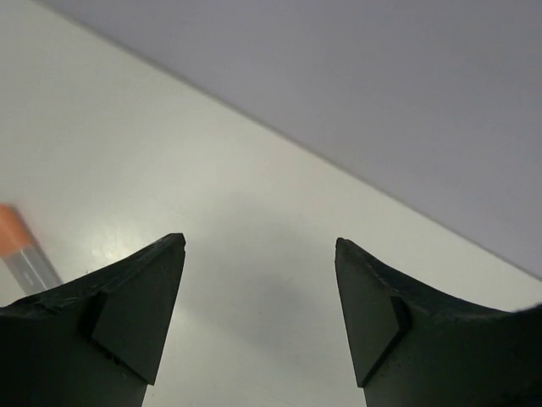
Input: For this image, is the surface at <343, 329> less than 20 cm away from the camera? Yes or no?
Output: no
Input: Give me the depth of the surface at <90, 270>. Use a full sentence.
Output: The surface at <90, 270> lies at roughly 29.4 cm from the camera.
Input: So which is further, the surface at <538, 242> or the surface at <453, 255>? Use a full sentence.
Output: Measured from the camera, the farther of the surface at <538, 242> and the surface at <453, 255> is the surface at <453, 255>.
